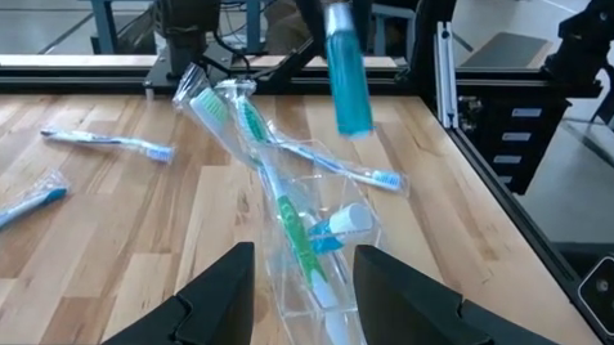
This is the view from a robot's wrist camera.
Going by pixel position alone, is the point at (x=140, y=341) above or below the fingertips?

In the picture, the point at (x=140, y=341) is below the fingertips.

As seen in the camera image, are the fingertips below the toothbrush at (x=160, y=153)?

Yep.

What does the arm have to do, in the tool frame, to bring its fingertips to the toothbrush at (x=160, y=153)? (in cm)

Using the gripper's own axes, the move from the fingertips to the toothbrush at (x=160, y=153) is 13.6 centimeters to the left, 6.2 centimeters down and 37.2 centimeters forward.

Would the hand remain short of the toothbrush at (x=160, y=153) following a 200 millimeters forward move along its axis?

yep

